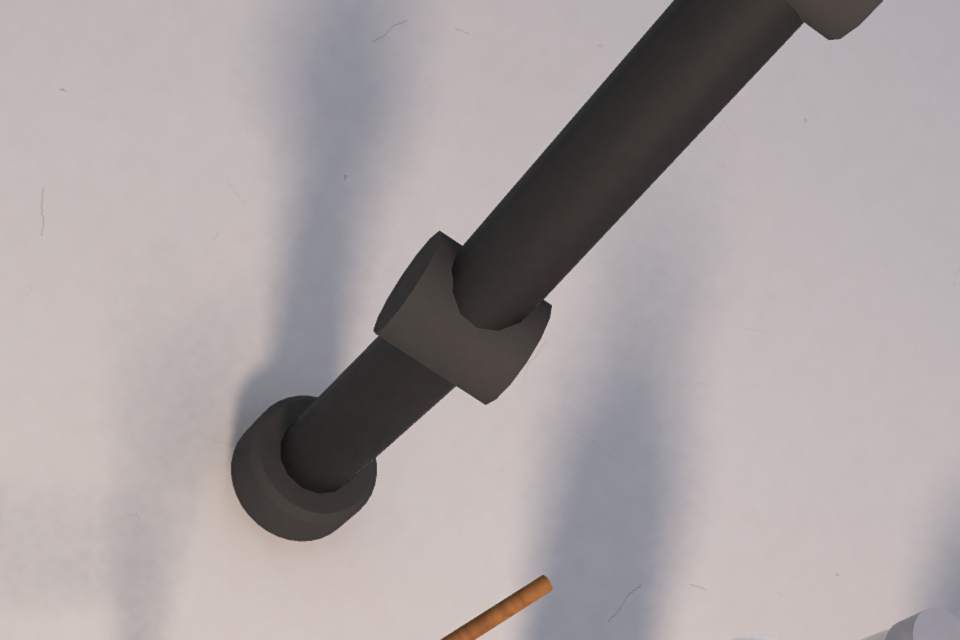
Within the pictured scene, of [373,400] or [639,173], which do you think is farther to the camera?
[373,400]

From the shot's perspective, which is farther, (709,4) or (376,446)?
(376,446)

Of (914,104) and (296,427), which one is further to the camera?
(914,104)

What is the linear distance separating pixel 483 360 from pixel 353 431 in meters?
0.108

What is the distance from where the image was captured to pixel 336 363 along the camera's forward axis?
3.173 ft

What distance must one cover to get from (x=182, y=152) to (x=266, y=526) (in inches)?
8.84

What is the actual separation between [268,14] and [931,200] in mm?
512

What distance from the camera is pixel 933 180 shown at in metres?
1.281

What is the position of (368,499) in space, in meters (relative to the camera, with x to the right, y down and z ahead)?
(-0.057, 0.092, 0.902)

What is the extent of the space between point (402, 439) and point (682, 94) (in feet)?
1.218

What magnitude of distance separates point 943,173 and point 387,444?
616mm

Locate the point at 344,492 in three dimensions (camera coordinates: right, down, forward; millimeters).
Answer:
(-69, 88, 893)

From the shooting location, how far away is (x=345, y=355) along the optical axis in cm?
97.2

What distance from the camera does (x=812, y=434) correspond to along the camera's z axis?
1113mm

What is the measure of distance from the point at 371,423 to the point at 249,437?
99 mm

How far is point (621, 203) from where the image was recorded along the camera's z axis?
69.0cm

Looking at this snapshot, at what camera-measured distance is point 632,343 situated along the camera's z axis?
1075 millimetres

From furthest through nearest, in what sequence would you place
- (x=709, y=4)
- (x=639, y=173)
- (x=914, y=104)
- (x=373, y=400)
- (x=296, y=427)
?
(x=914, y=104) > (x=296, y=427) > (x=373, y=400) > (x=639, y=173) > (x=709, y=4)

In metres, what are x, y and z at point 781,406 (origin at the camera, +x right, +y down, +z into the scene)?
(0.191, 0.055, 1.111)

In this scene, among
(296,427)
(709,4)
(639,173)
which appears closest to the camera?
(709,4)

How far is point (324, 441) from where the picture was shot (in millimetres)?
846

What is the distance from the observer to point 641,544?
1011 millimetres

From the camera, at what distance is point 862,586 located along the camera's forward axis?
107.6 cm
